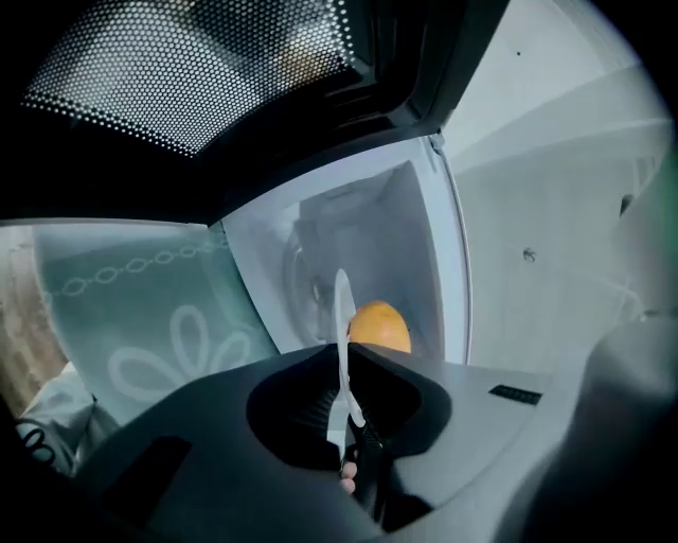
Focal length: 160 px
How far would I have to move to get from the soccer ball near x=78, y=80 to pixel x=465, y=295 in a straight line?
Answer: I don't see the soccer ball anywhere in the frame.
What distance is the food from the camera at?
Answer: 12.3 cm
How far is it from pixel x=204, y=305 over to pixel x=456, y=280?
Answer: 22.8 cm
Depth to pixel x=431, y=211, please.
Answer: 11.9 cm
